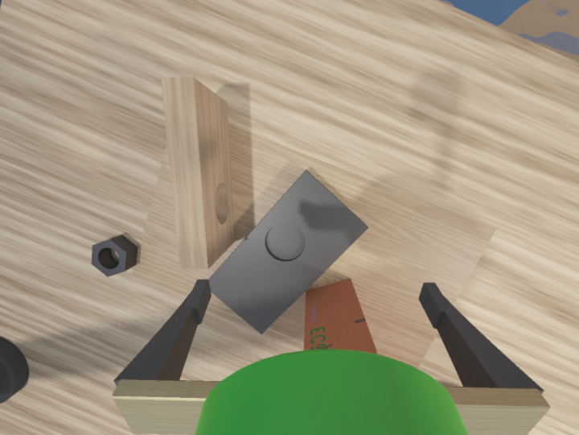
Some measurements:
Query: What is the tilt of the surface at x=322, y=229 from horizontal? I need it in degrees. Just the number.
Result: 0
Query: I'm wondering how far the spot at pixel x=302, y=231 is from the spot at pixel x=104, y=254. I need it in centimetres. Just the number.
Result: 22.6
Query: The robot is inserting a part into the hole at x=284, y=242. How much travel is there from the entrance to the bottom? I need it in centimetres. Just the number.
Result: 0.5
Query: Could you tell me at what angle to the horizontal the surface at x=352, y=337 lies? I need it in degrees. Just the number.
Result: 90
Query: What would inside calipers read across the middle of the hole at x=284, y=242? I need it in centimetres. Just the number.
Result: 4.2
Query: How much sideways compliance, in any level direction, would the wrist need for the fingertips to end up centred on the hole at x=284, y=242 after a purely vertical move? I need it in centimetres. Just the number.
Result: 3.2
